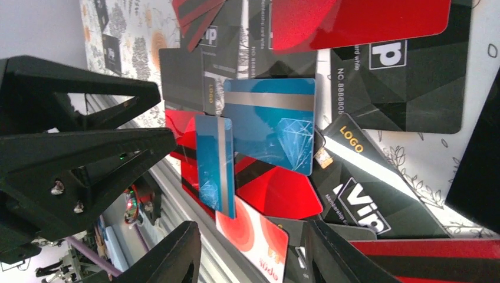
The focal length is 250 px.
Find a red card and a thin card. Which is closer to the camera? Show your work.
Red card: pixel (315, 25), depth ≈ 12.9 cm
Thin card: pixel (214, 127), depth ≈ 21.2 cm
Depths: 12.9 < 21.2
Closer: red card
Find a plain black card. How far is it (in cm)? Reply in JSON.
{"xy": [398, 79], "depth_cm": 10.6}
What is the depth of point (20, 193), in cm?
11.2
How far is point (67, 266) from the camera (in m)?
2.720
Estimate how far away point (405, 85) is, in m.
0.104
